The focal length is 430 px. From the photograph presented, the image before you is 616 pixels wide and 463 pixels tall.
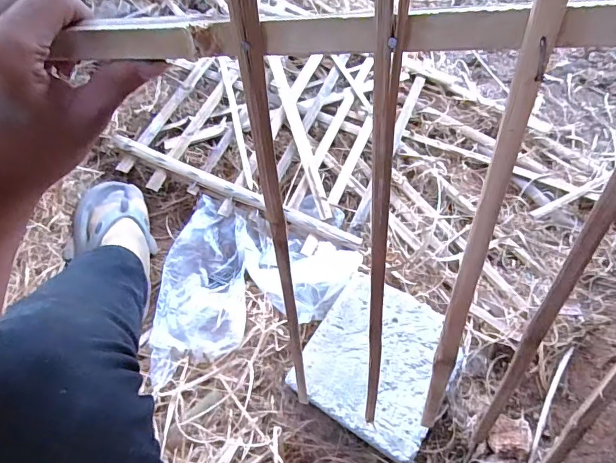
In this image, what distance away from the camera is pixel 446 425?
601 mm

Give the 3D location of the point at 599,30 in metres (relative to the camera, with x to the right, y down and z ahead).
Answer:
(0.118, -0.081, 0.172)

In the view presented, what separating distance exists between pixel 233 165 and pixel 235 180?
40mm

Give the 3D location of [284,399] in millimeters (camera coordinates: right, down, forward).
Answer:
(-37, 259, 655)

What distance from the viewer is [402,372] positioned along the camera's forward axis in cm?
60.2

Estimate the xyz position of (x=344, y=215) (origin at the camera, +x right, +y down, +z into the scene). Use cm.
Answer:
(6.8, -3.0, 78.2)

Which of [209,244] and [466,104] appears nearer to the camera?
[209,244]

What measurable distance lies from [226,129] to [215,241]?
235 mm

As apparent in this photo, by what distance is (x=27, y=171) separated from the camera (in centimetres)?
23.6

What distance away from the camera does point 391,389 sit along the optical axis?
593mm

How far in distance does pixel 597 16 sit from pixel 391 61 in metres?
0.081

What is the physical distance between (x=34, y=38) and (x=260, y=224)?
1.912 feet

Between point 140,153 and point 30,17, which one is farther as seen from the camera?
point 140,153

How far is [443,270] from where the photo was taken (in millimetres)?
721

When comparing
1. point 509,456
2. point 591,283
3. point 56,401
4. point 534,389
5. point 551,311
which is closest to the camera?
point 56,401

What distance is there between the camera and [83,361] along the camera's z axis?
0.281 m

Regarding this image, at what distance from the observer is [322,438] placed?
0.634 metres

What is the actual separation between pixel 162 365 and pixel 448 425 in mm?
428

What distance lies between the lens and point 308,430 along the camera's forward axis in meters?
0.637

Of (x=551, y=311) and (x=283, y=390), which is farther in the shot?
(x=283, y=390)

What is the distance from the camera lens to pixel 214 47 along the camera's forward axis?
209 millimetres

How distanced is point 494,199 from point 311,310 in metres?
0.475

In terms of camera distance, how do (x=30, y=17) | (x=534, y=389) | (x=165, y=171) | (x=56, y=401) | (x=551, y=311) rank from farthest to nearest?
(x=165, y=171) > (x=534, y=389) > (x=551, y=311) > (x=56, y=401) > (x=30, y=17)
